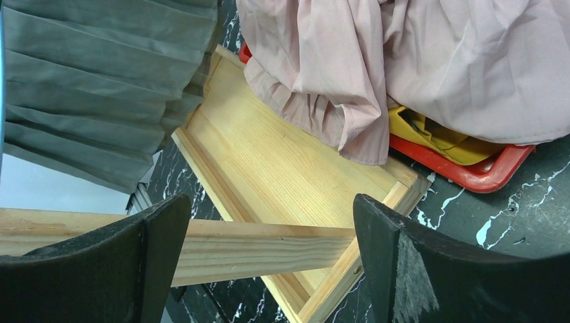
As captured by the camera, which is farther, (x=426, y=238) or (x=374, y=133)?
(x=374, y=133)

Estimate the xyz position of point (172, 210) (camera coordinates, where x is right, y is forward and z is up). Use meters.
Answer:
(-0.049, 0.125, -0.020)

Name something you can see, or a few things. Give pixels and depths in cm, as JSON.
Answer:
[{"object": "wooden bar", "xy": [255, 249], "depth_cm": 22.6}]

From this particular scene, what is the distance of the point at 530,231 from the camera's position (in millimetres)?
266

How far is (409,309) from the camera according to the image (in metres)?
0.086

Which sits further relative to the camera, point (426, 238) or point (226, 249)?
point (226, 249)

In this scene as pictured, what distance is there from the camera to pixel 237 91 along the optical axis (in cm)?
61.4

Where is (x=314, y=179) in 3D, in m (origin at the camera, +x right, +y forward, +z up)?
(0.043, 0.437, -0.022)

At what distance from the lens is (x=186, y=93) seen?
0.543 m

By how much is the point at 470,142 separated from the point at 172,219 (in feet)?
0.938

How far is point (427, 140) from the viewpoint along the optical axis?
281 mm

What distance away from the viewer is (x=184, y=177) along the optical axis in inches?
27.91

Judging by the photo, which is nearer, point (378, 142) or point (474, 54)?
point (474, 54)

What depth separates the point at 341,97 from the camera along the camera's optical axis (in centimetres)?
24.3

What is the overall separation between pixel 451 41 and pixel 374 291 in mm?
189

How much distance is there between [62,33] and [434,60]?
436 mm

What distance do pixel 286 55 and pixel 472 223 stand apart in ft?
0.839

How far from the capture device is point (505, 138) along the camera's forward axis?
8.41 inches
